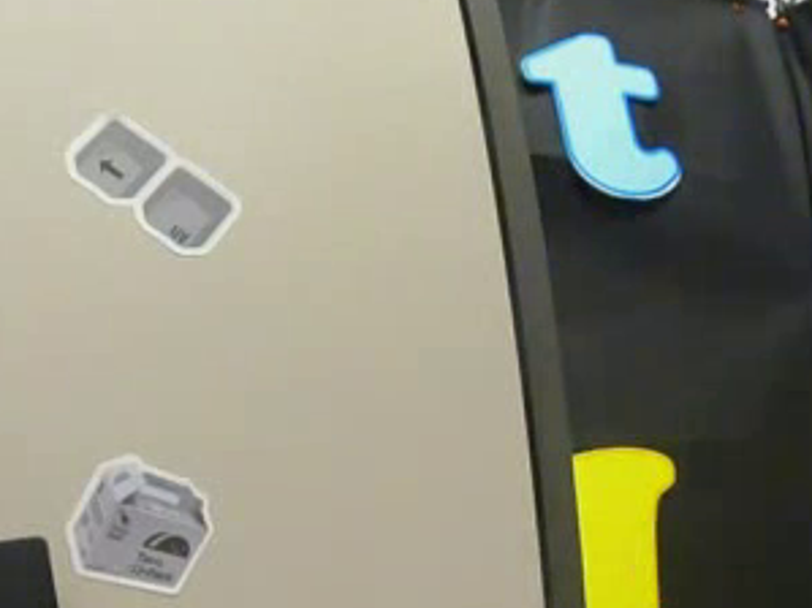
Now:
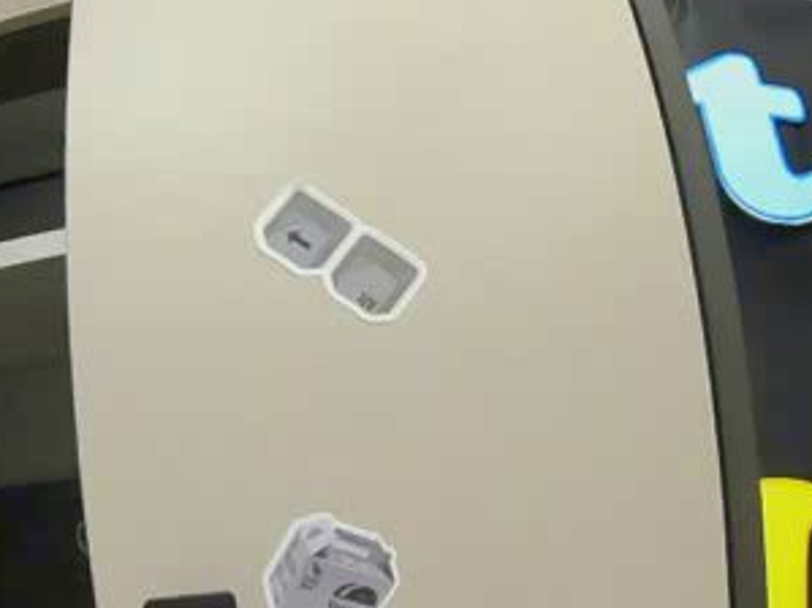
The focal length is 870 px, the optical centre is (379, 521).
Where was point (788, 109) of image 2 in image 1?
[642, 88]
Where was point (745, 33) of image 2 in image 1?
[603, 15]
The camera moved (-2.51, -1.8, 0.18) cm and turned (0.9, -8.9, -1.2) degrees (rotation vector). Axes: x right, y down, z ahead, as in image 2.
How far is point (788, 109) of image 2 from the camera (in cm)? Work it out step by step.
Match in image 1: (642, 88)
Lens distortion: too large to triangulate
Estimated depth ~ 98.2 cm
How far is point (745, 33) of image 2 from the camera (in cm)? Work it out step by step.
Match in image 1: (603, 15)
Lens distortion: too large to triangulate
Estimated depth ~ 99.2 cm
